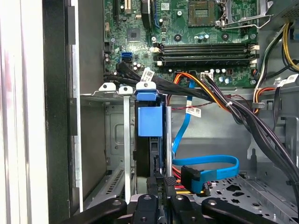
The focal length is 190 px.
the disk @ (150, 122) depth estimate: 163 millimetres
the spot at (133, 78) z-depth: 245 millimetres
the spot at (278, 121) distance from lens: 243 millimetres
